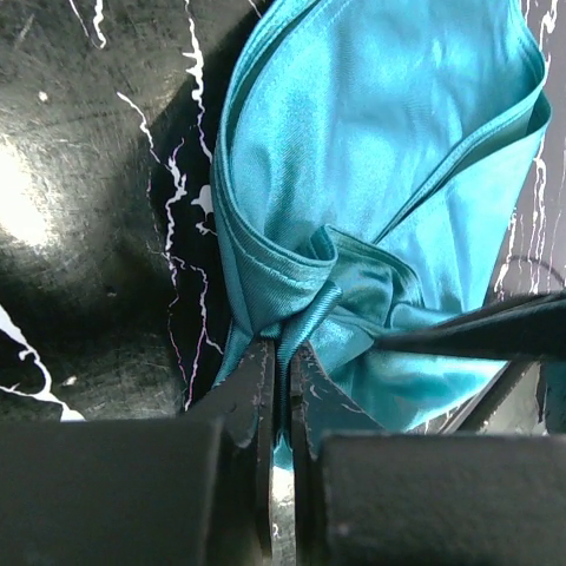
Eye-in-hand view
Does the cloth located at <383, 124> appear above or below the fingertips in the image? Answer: In the image, the cloth located at <383, 124> is above the fingertips.
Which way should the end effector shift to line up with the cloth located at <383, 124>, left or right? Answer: Horizontally, the cloth located at <383, 124> is offset from the gripper to the right.
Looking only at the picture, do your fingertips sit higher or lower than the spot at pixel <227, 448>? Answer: In the picture, the fingertips appear higher than the spot at pixel <227, 448>.
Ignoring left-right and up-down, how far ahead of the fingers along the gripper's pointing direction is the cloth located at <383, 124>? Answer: Projected onto the approach axis, the distance from the fingertips to the cloth located at <383, 124> comes to 0.088 metres.
